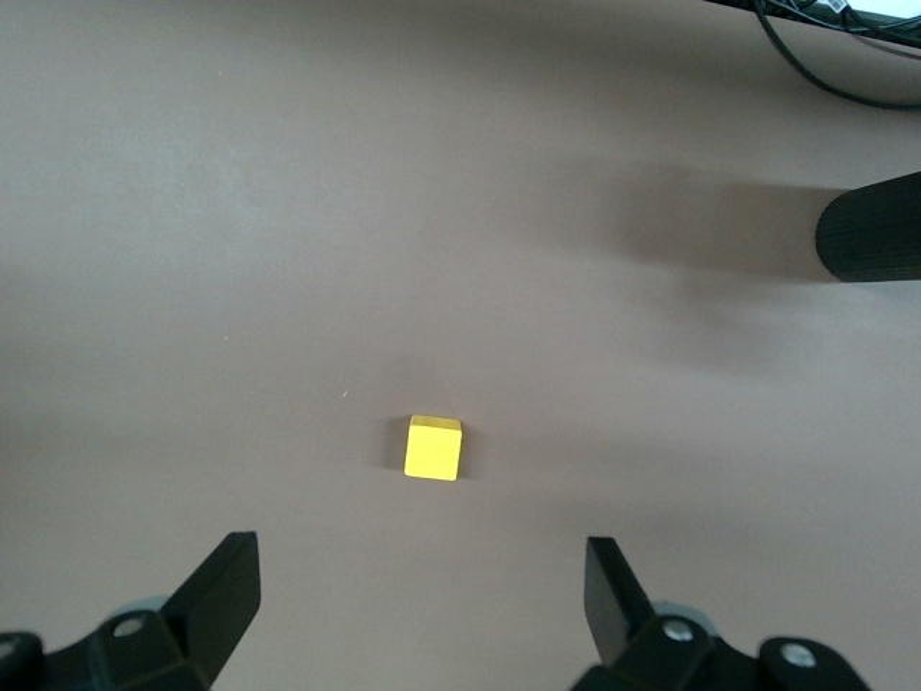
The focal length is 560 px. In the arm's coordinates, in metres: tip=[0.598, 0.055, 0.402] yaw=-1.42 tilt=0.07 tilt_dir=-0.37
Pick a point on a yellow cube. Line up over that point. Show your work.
Yellow cube: at (433, 445)
Spot straight below the gripper: (436, 382)
Gap right in the picture ≈ -0.003 m
Gap up in the picture ≈ -0.054 m
Picture right, in the arm's axes = (cos(yaw), sin(yaw)) = (cos(-1.42), sin(-1.42)) = (0.150, -0.989)
Picture up, in the arm's axes = (-sin(yaw), cos(yaw)) = (0.989, 0.150)
Move = gap right × picture right + gap up × picture up = -0.003 × (0.150, -0.989) + (-0.054) × (0.989, 0.150) = (-0.054, -0.005) m
Target = tip + move = (0.598, 0.055) + (-0.054, -0.005) = (0.544, 0.050) m
Distance to move = √((-0.054)² + (-0.005)²) = 0.054 m
Lined up before the move (within 0.02 m)? 0.054 ≥ 0.02, so no
